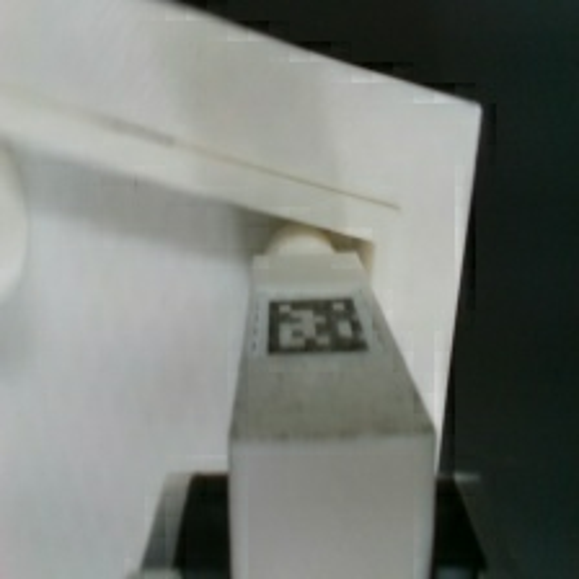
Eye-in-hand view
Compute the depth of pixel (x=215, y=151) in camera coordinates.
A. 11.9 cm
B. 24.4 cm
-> A.
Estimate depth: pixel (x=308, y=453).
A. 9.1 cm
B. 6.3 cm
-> B.
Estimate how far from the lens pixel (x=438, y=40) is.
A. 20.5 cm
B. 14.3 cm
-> B.
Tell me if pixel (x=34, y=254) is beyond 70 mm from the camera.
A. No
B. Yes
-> B.
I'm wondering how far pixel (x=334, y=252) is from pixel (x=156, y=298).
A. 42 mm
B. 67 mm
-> B.
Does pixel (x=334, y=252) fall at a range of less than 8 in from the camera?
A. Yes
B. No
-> A.
